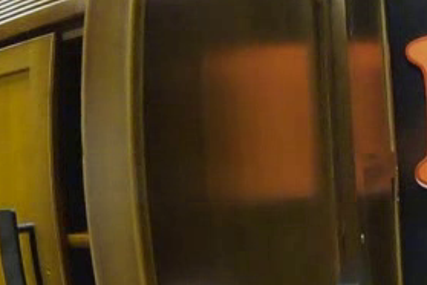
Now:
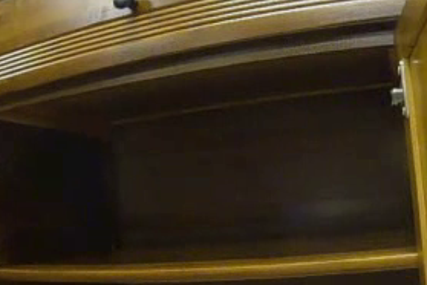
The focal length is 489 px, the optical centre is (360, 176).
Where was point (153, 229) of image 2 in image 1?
hidden
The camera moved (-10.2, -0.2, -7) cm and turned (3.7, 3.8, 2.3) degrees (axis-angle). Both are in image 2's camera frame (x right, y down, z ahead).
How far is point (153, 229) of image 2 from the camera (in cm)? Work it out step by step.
Same point in image 1: hidden, so can't triangulate
Depth ≈ 82.0 cm
